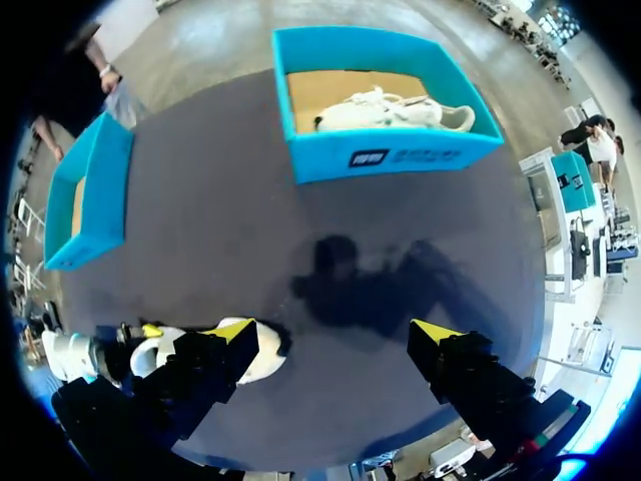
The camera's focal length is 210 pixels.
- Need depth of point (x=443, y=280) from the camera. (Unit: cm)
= 36.3
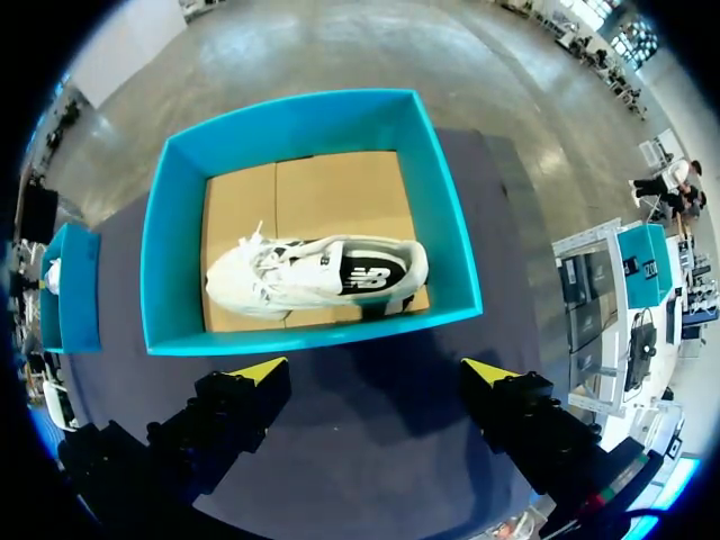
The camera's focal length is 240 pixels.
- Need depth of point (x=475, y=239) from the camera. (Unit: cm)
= 37.4
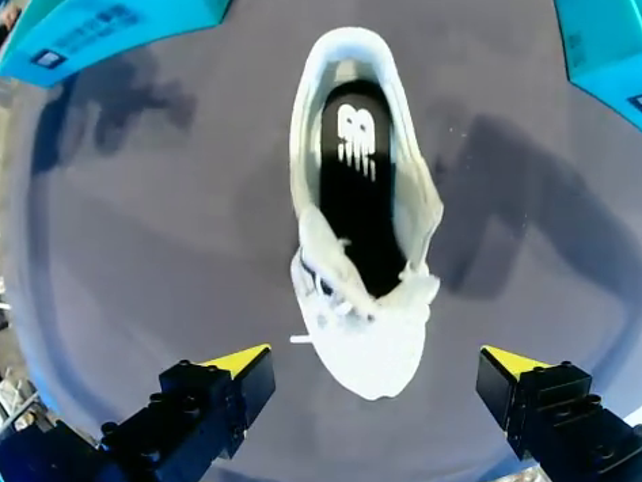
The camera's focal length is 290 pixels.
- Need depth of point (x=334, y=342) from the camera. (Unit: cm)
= 21.5
